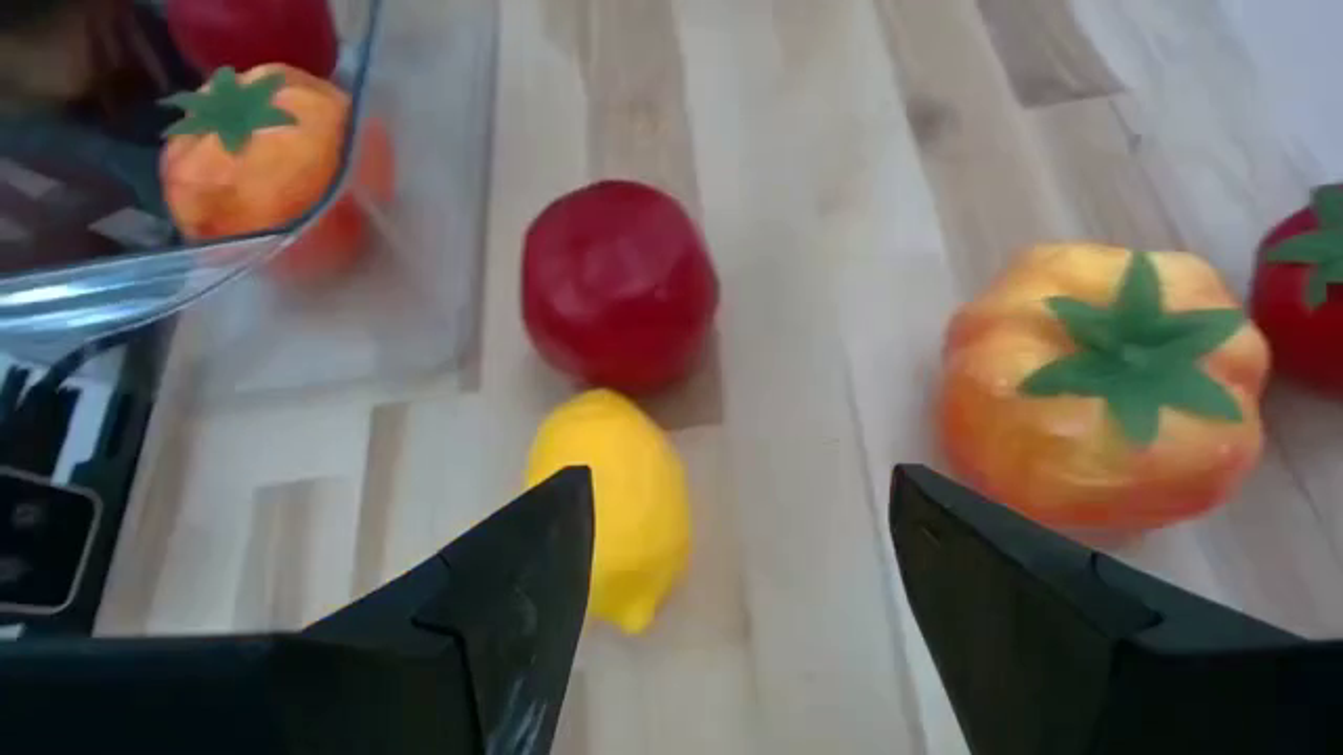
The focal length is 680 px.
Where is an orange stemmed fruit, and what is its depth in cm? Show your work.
Pixel: (1102, 378)
Opposite edges: (1088, 532), (1116, 248)
Size in the image = √((1116 - 1088)² + (532 - 248)²) = 285 px
Actual size ≈ 7.3 cm
Depth = focal length × actual size / size in the image = 680 × 7.3 / 285 = 17.4 cm
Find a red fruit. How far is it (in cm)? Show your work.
Pixel: (620, 284)
Opposite edges: (521, 289), (716, 289)
Size in the image = 716 - 521 = 195 px
Actual size ≈ 6.2 cm
Depth = focal length × actual size / size in the image = 680 × 6.2 / 195 = 21.6 cm
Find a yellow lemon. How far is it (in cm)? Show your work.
Pixel: (611, 504)
Opposite edges: (569, 401), (664, 598)
Size in the image = √((664 - 569)² + (598 - 401)²) = 219 px
Actual size ≈ 6.4 cm
Depth = focal length × actual size / size in the image = 680 × 6.4 / 219 = 19.9 cm
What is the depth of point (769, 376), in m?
0.243
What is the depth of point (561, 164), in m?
0.303
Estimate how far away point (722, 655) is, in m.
0.209
